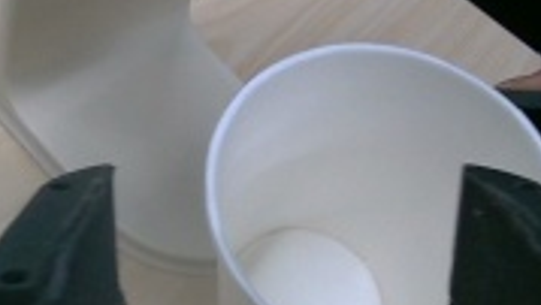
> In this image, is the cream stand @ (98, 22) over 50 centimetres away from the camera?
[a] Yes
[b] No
[b] No
